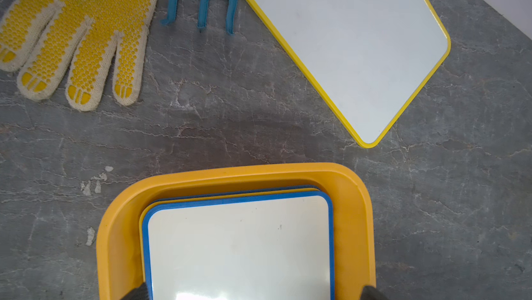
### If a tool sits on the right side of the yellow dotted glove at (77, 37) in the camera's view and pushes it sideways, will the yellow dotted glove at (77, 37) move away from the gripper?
yes

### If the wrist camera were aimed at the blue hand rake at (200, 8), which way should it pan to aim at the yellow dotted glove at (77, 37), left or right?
left

